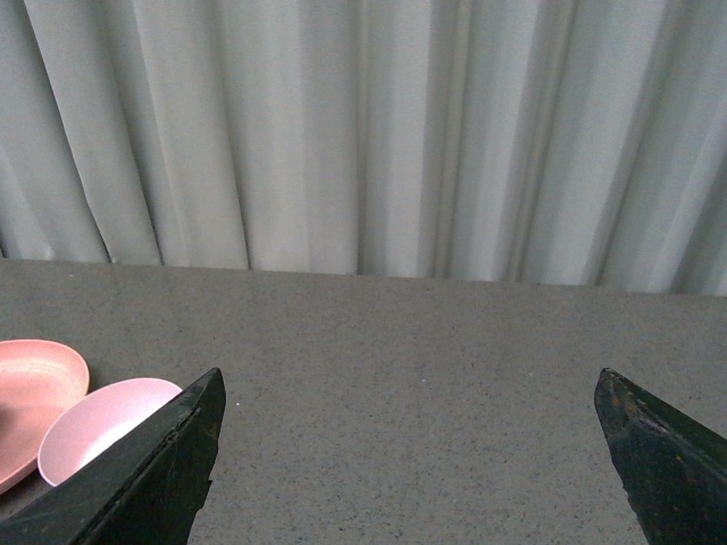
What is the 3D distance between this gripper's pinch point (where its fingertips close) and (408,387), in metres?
0.415

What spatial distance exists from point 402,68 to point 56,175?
1.697 ft

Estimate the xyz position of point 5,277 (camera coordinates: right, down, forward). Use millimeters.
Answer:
(-566, -1, 706)

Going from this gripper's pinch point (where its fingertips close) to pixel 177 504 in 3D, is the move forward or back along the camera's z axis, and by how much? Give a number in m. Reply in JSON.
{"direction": "back", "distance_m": 0.021}

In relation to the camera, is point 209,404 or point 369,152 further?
point 369,152

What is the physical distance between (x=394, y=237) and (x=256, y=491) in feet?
1.384

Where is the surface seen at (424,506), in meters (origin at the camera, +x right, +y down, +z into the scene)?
(0.051, 0.193, 0.380)

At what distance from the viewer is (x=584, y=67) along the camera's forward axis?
577 mm

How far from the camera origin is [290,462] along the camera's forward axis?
1.367 ft

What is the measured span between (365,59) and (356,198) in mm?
187

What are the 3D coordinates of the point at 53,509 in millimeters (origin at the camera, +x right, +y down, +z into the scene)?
(-42, 32, 61)

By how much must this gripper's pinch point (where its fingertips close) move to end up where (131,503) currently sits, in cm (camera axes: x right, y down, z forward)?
(-4.2, 1.1, -3.4)

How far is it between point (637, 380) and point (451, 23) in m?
0.480

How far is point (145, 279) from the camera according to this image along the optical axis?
69.9 cm

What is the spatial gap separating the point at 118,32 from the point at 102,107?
9.6 cm

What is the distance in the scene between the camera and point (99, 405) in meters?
0.429

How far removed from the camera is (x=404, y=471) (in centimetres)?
40.8

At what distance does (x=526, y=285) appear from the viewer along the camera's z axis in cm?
69.7

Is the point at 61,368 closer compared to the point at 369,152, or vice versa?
the point at 61,368

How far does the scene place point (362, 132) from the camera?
0.635 metres

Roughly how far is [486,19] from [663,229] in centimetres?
38.7

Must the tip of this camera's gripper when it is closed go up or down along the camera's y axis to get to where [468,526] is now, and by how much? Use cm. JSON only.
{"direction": "down", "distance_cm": 17.9}

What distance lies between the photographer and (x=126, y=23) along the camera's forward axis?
1.837 feet

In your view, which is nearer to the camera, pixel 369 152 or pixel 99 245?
pixel 369 152

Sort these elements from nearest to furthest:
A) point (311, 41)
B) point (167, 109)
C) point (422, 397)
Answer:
point (422, 397), point (311, 41), point (167, 109)

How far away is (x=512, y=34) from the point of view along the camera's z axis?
21.66 inches

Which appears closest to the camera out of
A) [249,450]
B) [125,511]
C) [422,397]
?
[125,511]
